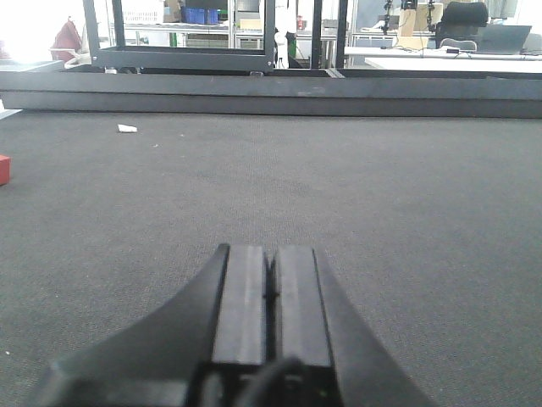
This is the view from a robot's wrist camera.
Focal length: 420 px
Q: Guess how far the conveyor at x=297, y=178 is from the lens.
A: about 574 millimetres
Q: How far off is pixel x=339, y=164 from whoever took this picture?
A: about 633 millimetres
Q: Camera-to-small white scrap at x=127, y=129 range?
A: about 768 millimetres
Q: Is it pixel x=234, y=171 or pixel x=128, y=141 that's closer to the camera?
A: pixel x=234, y=171
Q: Which of the two, pixel x=481, y=92 or pixel x=110, y=271, is further from the camera?
A: pixel x=481, y=92
Q: distance from camera to pixel x=469, y=302?
A: about 333 millimetres
Q: How far from the camera would you say pixel x=346, y=110 is?
A: about 888 millimetres
